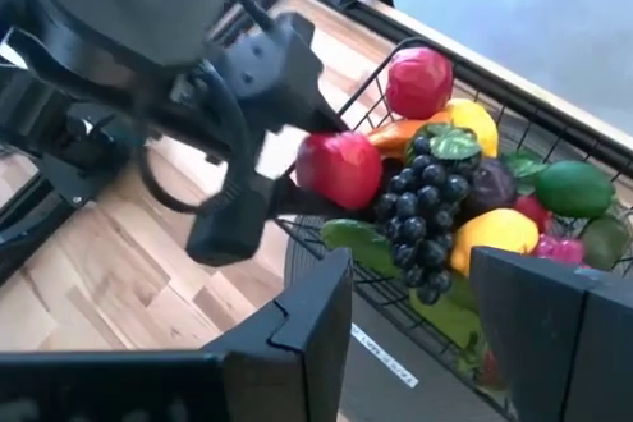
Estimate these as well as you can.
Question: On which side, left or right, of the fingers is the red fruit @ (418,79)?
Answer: right

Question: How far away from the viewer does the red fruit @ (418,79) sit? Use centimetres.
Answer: 36.5

